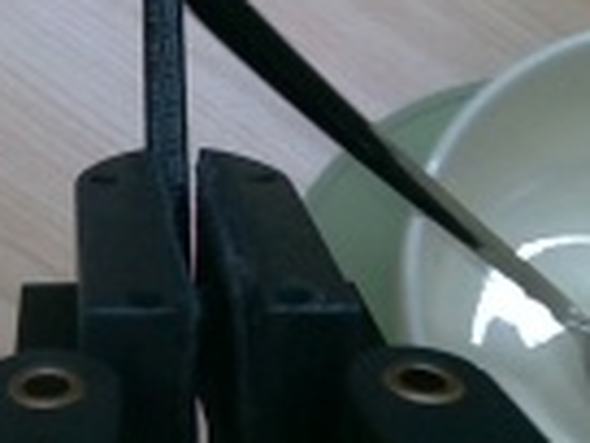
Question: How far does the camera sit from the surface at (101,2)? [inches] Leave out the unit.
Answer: 10.7

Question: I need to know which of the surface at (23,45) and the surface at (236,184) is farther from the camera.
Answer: surface at (23,45)

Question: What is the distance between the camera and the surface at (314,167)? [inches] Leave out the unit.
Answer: 10.5

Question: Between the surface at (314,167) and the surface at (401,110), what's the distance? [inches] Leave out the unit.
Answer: 1.1

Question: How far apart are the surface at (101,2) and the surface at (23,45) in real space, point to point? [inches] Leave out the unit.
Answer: 1.1

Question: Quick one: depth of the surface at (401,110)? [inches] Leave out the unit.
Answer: 10.7

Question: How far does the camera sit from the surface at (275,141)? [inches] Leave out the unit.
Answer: 10.5

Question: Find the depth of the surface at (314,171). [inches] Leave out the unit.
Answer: 10.5

